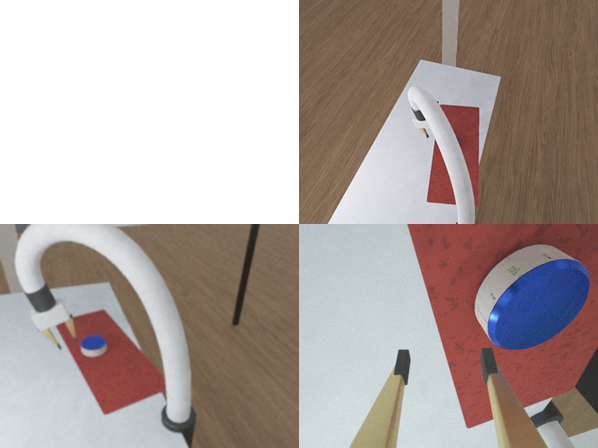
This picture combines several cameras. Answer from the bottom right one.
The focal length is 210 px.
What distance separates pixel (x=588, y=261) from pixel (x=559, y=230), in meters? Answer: 0.053 meters.
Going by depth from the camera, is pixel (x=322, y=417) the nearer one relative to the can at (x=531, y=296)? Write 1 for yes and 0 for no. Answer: 0
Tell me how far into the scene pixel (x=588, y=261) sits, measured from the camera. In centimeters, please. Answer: 18.9 centimeters.
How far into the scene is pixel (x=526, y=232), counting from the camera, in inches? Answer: 5.9 inches.
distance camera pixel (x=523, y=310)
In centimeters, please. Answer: 15.3 centimeters.
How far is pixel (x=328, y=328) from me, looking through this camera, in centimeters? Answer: 15.4 centimeters.
